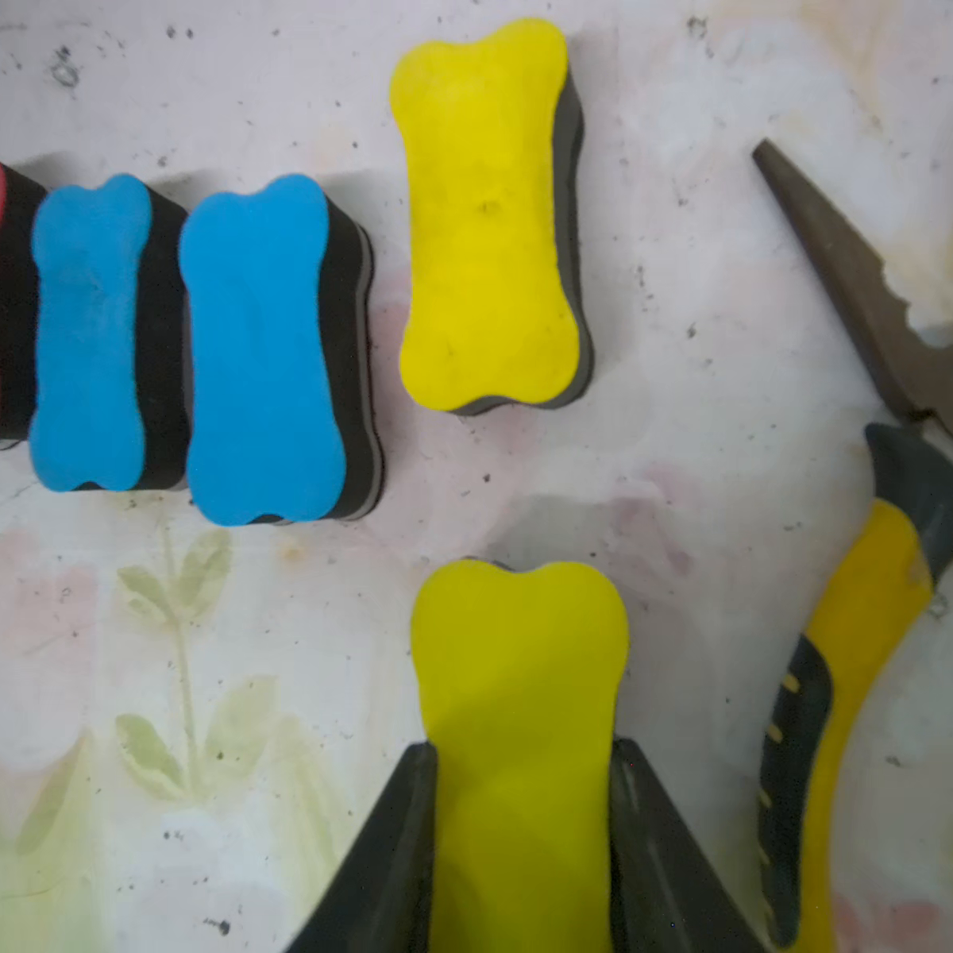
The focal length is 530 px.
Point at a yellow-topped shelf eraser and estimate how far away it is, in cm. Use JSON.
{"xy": [519, 640], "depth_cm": 9.4}
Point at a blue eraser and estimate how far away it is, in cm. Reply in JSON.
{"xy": [276, 260], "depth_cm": 11.6}
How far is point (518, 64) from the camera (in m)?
0.104
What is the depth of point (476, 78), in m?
0.106
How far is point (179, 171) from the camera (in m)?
0.147
